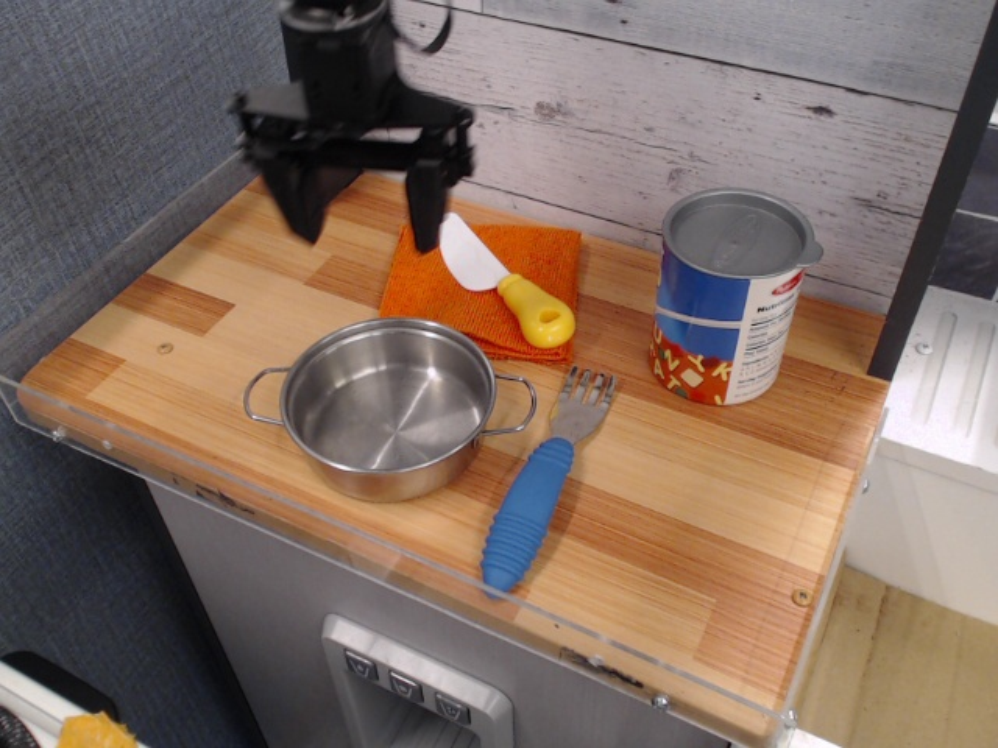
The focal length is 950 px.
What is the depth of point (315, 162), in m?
0.404
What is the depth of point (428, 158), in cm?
38.7
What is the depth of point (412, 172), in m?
0.390
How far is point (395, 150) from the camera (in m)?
0.397
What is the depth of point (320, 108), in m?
0.376
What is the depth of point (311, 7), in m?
0.345
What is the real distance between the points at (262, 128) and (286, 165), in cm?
1.9
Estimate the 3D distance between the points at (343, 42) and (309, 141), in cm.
5.9
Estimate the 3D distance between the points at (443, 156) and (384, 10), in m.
0.062
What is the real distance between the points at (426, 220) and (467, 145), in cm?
3.7
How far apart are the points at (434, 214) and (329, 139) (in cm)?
5.4
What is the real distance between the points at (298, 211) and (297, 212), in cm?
0.1
